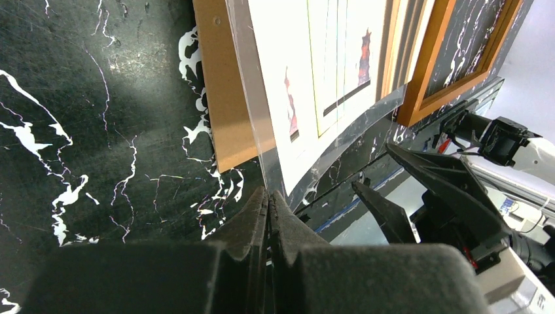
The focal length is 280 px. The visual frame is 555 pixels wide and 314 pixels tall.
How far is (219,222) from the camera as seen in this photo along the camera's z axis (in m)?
0.256

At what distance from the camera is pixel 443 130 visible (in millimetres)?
608

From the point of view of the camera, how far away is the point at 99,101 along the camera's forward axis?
14.6cm

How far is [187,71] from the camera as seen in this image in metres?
0.170

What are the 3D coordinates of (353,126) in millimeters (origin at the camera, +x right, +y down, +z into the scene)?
(96, -39, 335)

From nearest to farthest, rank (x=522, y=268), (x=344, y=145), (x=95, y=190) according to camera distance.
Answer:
(x=95, y=190) < (x=522, y=268) < (x=344, y=145)

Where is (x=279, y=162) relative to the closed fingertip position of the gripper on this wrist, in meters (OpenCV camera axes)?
(0.009, -0.015, 0.117)

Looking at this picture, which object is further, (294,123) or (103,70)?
(294,123)

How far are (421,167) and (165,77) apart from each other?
23.9 centimetres

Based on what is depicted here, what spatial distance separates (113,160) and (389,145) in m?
0.247

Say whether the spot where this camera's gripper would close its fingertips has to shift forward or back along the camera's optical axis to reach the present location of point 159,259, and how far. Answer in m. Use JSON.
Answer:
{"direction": "back", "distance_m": 0.117}

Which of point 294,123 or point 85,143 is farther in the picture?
point 294,123

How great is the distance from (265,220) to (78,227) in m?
0.130

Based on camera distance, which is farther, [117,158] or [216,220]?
[216,220]

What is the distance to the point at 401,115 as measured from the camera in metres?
0.410

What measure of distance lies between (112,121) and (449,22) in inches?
17.49

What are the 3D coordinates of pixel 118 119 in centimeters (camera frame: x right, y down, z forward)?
(-8.5, -2.3, 15.6)

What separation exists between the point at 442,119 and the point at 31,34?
0.658m

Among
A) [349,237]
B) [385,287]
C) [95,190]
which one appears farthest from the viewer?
[349,237]

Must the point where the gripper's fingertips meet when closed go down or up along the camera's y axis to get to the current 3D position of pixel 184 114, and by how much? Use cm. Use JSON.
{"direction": "up", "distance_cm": 4.7}

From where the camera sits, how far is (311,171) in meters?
0.320

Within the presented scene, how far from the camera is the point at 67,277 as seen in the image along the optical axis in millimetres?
31

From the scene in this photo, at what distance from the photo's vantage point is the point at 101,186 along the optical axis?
0.167 m

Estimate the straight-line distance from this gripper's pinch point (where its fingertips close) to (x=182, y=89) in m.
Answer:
0.084

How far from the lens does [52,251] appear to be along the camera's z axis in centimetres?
16.5

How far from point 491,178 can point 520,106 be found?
0.725 feet

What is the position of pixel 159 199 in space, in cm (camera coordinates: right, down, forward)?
(-8.0, 2.8, 20.0)
